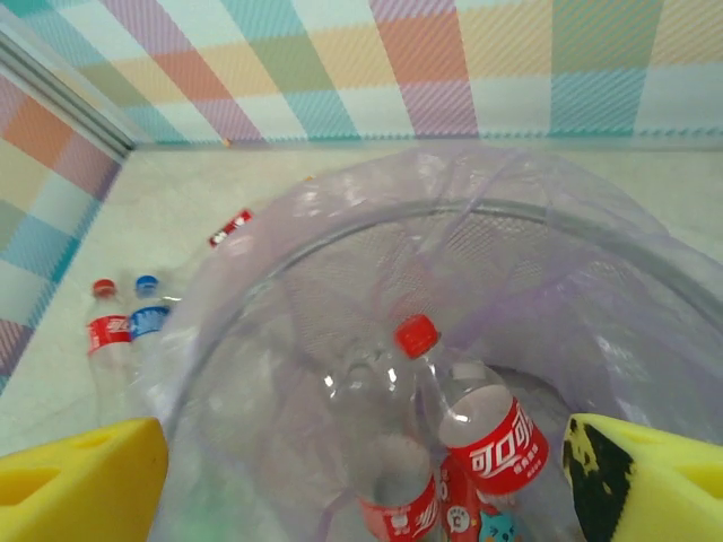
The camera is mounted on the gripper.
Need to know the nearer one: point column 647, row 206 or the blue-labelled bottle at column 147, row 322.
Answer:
point column 647, row 206
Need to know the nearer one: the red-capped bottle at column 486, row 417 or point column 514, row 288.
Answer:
point column 514, row 288
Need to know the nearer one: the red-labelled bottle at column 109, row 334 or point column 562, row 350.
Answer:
point column 562, row 350
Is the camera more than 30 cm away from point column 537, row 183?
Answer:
Nope.
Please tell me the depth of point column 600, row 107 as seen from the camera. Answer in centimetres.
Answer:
49.1
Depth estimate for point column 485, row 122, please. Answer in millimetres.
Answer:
559
